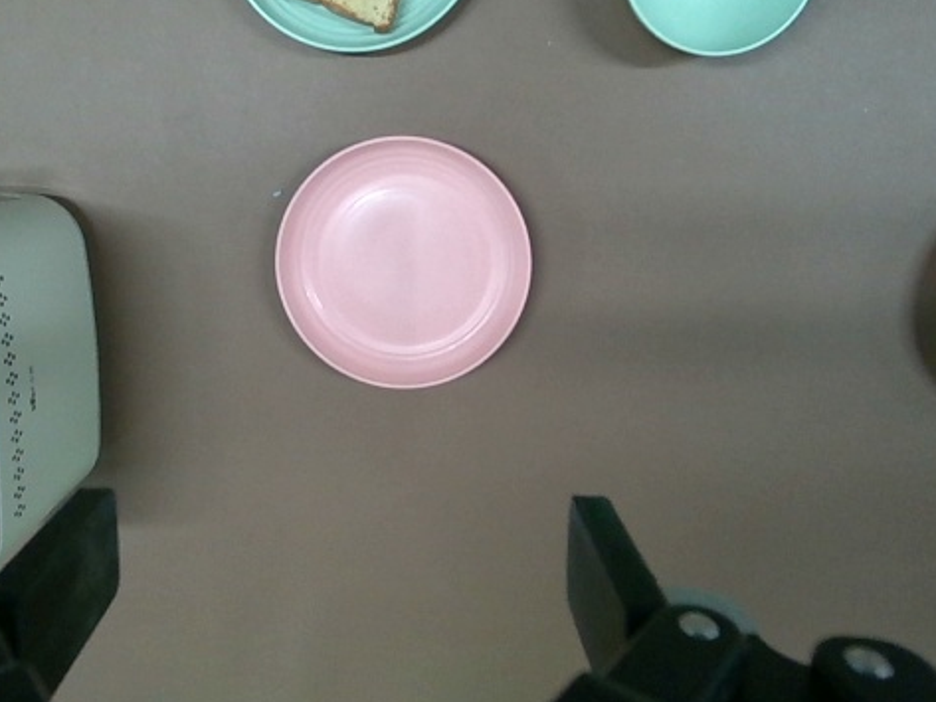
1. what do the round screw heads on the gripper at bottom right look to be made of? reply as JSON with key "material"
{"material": "metal"}
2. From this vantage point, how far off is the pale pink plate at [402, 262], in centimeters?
61.9 centimetres
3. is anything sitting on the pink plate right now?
No, it's empty.
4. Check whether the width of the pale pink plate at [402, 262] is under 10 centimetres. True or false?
false
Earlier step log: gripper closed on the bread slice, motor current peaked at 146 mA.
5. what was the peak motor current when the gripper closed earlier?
The motor current peaked at 146 mA.
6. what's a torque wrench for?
It tightens a bolt or nut to a specific torque so it's neither too loose nor over-tightened.
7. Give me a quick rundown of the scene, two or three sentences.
A pink plate sits empty on a plain brownish-grey surface, with a teal plate holding a piece of bread and a teal bowl cut off at the top edge. A pale green rounded appliance-like object is partly in view on the left, and a dark curved shape shows at the right edge. Black gripper fingers reach in from the bottom corners.
